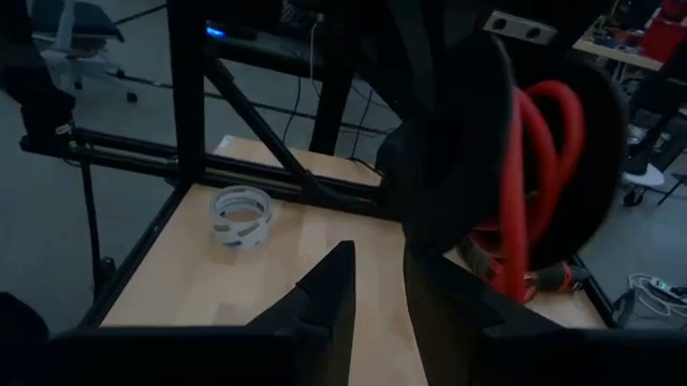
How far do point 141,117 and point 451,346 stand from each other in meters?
2.50

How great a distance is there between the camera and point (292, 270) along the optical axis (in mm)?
514

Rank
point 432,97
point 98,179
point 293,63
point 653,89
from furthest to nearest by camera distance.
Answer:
point 98,179 > point 653,89 > point 293,63 > point 432,97

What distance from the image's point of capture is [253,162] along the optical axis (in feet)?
2.29

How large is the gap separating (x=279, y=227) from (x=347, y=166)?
0.804ft

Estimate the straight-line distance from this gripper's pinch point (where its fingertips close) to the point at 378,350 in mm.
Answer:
382

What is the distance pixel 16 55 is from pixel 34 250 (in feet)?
3.68

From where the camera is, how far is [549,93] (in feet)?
0.34

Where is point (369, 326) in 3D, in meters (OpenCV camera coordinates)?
(0.031, 0.177, 0.469)

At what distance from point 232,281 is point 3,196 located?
5.287 ft

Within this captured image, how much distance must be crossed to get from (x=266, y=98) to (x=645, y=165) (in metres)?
2.38

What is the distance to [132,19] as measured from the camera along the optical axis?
3.36m

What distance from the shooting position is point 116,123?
2.04 metres

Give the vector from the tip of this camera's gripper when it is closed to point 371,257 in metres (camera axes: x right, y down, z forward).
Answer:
(0.031, 0.084, 0.462)

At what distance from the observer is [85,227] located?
1416mm

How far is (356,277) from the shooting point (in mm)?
531

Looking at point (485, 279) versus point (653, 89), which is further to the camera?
point (653, 89)

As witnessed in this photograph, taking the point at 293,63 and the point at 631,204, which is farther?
the point at 631,204

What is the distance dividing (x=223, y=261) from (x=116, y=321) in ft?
0.47

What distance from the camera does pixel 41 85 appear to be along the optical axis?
1.712 ft

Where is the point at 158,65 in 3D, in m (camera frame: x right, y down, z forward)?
(-1.498, -1.026, 2.757)

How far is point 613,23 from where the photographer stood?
262.9 centimetres

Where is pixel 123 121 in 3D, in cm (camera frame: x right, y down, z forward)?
(-133.3, -43.8, 207.5)

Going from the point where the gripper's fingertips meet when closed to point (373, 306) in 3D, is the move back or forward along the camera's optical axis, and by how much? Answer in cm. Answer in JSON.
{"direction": "forward", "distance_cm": 38.8}

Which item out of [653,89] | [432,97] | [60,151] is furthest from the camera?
[653,89]

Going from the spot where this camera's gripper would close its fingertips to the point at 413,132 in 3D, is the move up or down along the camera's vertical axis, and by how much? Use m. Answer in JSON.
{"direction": "up", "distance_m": 0.041}

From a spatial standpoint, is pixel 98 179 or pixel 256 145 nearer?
pixel 256 145
